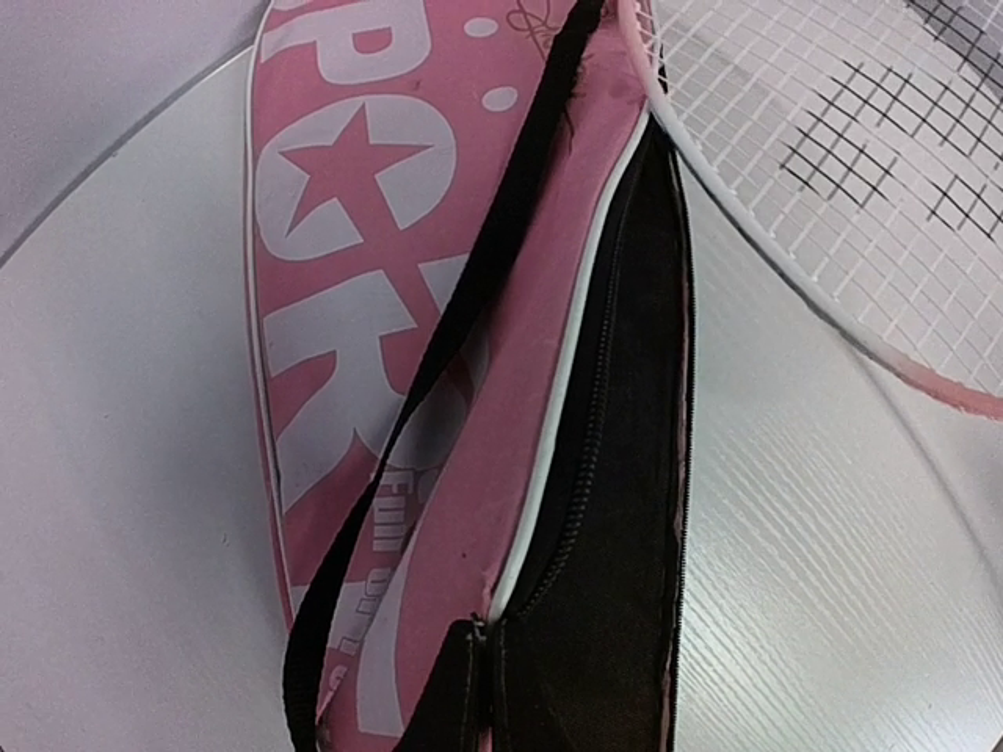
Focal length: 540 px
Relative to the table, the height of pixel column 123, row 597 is 0 cm.
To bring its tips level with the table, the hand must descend 13 cm.
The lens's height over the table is 24 cm.
